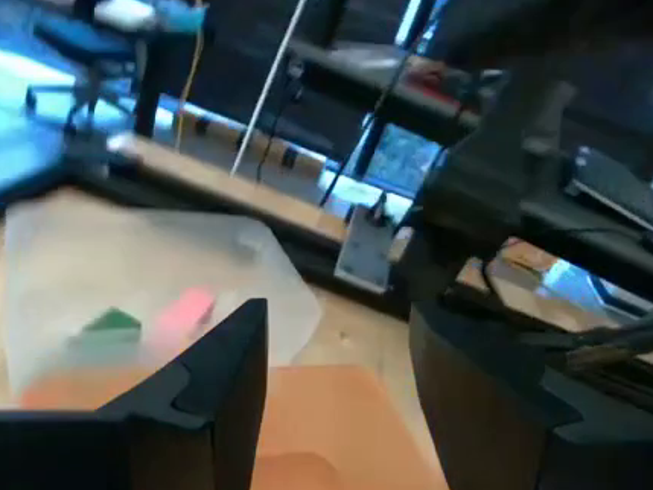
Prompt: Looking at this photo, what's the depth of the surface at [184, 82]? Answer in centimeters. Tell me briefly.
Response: Depth: 230 cm.

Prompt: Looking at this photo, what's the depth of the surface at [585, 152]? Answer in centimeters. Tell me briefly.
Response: Depth: 104 cm.

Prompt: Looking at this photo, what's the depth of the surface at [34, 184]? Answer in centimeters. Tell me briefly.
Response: Depth: 42 cm.

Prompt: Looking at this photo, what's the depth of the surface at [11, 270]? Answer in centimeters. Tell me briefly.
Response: Depth: 27 cm.

